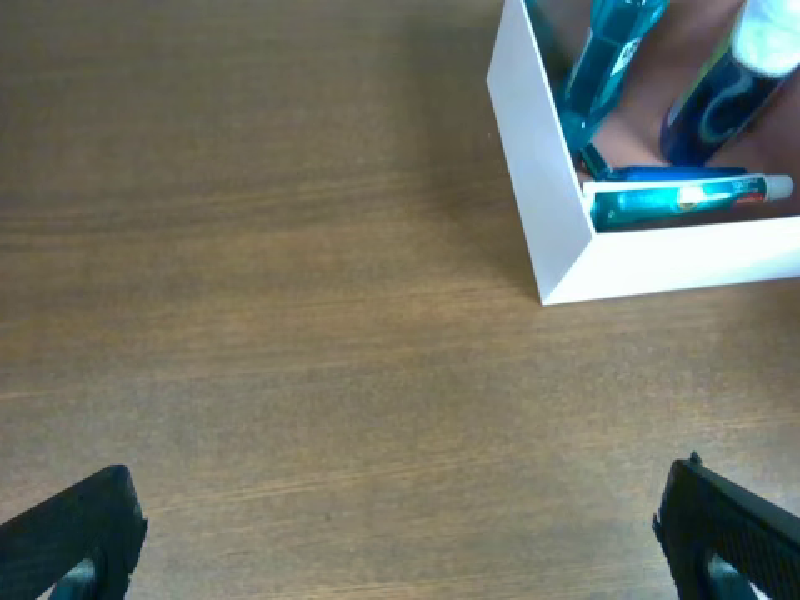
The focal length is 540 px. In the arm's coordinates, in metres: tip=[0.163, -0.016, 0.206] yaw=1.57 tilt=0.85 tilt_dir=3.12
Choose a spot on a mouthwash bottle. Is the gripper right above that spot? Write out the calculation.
Mouthwash bottle: pixel (779, 30)
Where the gripper would land: (391, 516)
Error right in the picture ≈ 0.213 m
Error up in the picture ≈ 0.251 m
Picture right, in the arm's axes = (cos(yaw), sin(yaw)) = (cos(1.57), sin(1.57)) = (0.001, 1.000)
Picture up, in the arm's axes = (-sin(yaw), cos(yaw)) = (-1.000, 0.001)
Move = error right × picture right + error up × picture up = 0.213 × (0.001, 1.000) + 0.251 × (-1.000, 0.001) = (-0.251, 0.213) m
Goal = tip + move = (0.163, -0.016) + (-0.251, 0.213) = (-0.088, 0.197) m
Distance to move = √((-0.251)² + 0.213²) = 0.329 m
Lined up (within 0.02 m)? 0.329 ≥ 0.02, so no
